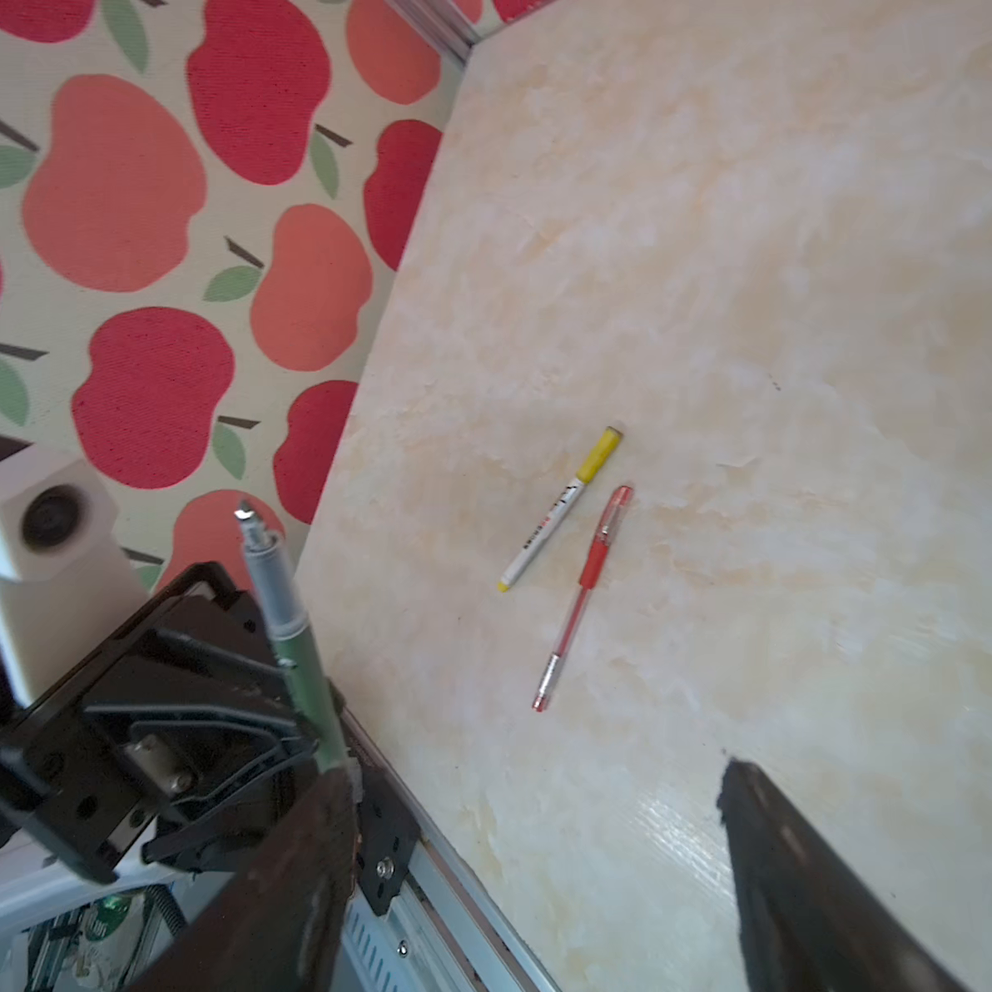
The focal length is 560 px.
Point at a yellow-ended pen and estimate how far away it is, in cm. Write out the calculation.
Position in the image: (604, 448)
Opposite edges: (501, 591), (617, 429)
Size in the image = √((617 - 501)² + (591 - 429)²) = 199 px
Physical size ≈ 14.2 cm
Distance = focal length × physical size / size in the image = 560 × 14.2 / 199 = 40.0 cm
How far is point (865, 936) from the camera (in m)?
0.060
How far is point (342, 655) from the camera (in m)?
0.564
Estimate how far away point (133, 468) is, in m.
0.602
